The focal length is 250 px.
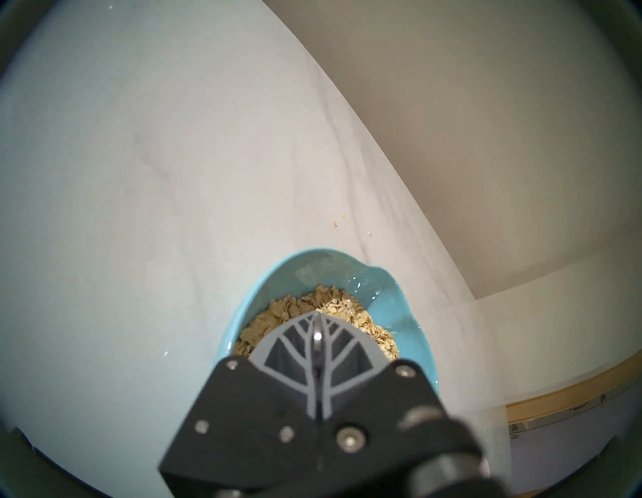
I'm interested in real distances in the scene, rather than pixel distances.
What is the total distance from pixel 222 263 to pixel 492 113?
38.62 inches

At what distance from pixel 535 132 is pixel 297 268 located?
1.04m

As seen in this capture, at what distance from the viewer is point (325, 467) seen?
43 mm

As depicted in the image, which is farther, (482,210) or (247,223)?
(482,210)

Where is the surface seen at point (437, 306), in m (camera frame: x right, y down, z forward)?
(0.257, 0.123, 0.514)

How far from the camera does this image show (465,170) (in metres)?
0.88

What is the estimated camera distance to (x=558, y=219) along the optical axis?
89.6 cm

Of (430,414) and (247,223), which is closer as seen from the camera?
(430,414)

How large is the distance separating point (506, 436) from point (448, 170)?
3.274ft

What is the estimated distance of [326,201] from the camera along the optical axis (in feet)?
1.03

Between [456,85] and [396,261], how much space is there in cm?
69.1

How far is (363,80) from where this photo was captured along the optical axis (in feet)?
2.47

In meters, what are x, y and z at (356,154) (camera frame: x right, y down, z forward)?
(0.080, -0.208, 0.518)

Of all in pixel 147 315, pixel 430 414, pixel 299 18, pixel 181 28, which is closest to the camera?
pixel 430 414

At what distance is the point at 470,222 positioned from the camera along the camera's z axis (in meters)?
1.01

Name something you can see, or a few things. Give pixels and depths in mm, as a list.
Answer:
- handle (316, 342): 100 mm

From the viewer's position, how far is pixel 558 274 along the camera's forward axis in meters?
1.06

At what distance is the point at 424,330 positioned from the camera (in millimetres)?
394
